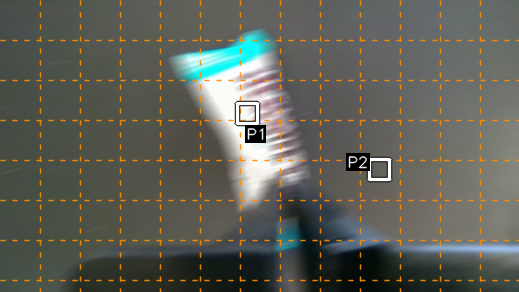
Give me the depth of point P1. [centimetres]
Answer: 10.5cm
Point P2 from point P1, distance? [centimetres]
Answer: 6.7cm
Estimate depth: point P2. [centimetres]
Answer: 12.1cm
